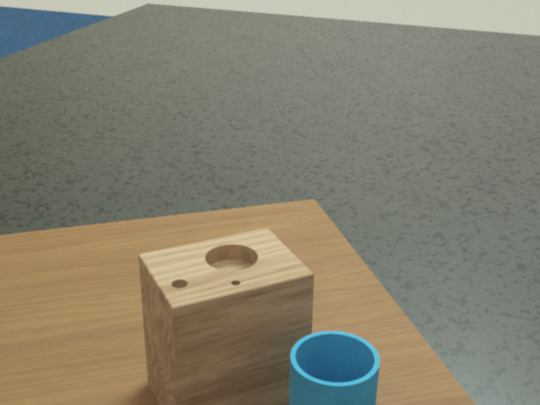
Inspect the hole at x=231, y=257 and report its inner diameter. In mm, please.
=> 25 mm
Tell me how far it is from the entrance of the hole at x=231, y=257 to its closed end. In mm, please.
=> 8 mm
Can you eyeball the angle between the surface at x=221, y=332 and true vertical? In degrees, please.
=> 0°
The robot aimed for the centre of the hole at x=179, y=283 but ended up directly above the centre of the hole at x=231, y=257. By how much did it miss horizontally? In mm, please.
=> 33 mm
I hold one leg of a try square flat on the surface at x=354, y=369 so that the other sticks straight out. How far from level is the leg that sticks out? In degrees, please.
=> 0°
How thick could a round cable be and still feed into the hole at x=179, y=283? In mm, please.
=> 7 mm
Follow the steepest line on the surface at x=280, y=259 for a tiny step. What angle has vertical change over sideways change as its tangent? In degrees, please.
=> 0°
